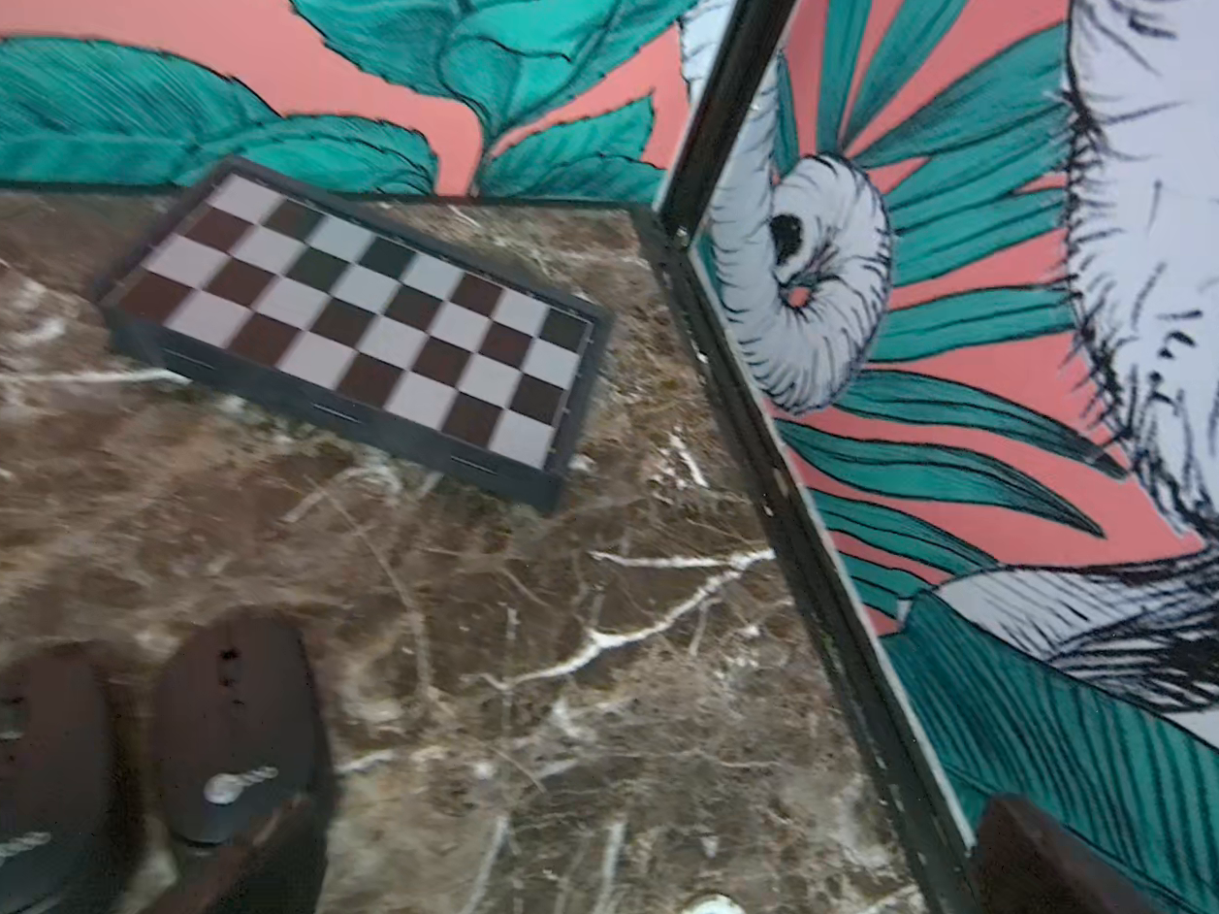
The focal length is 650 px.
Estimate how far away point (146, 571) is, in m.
0.298
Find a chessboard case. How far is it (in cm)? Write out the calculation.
Position in the image: (144, 340)
Edges: (141, 240), (585, 412)
Span in the image = sqrt((585 - 141)^2 + (412 - 240)^2) = 476 px
Real span: about 24.6 cm
Depth = focal length * real span / span in the image = 650 * 24.6 / 476 = 33.6 cm
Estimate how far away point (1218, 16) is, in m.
0.264
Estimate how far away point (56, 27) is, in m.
0.355
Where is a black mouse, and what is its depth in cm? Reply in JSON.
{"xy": [22, 808], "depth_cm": 22.4}
